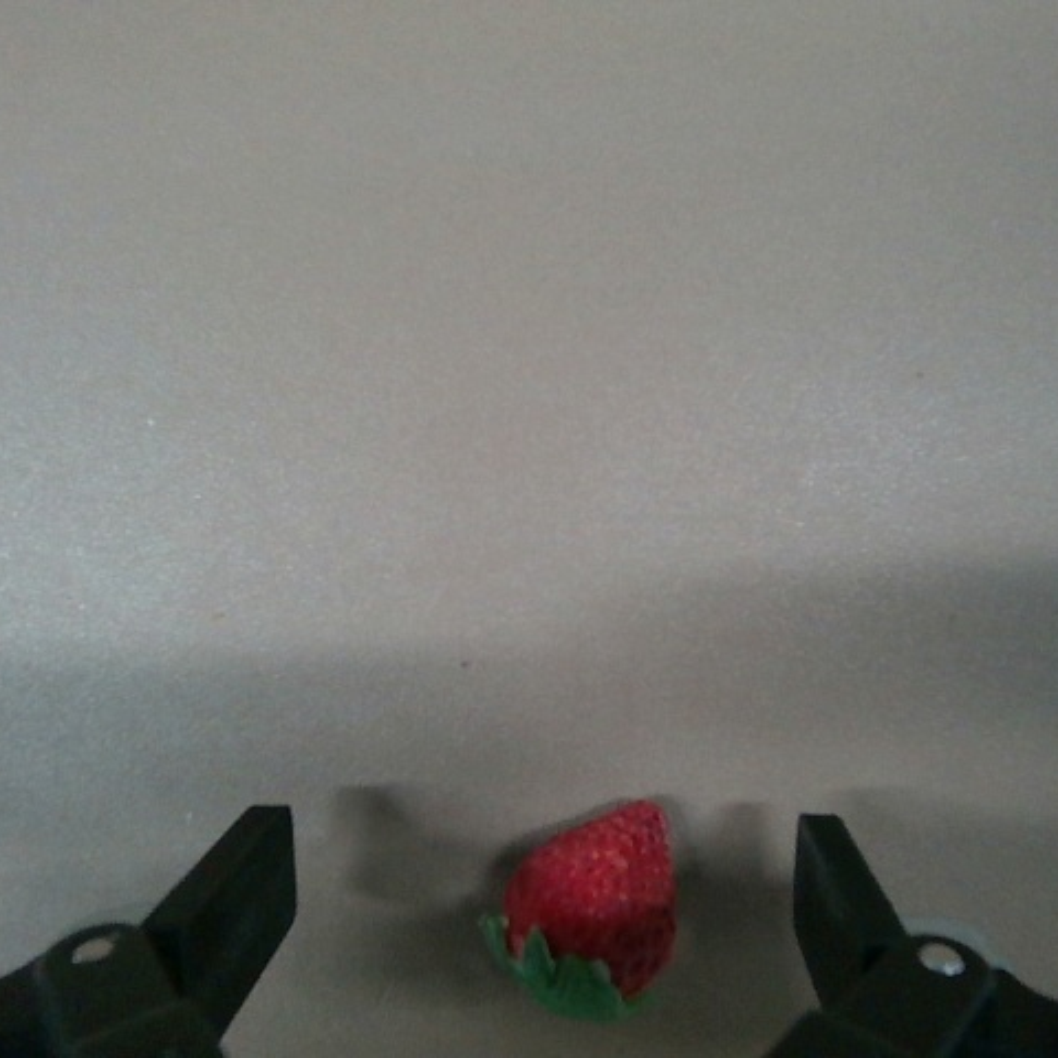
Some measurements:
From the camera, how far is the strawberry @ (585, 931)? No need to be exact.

around 15 centimeters

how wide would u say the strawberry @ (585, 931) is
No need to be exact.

around 3 centimeters

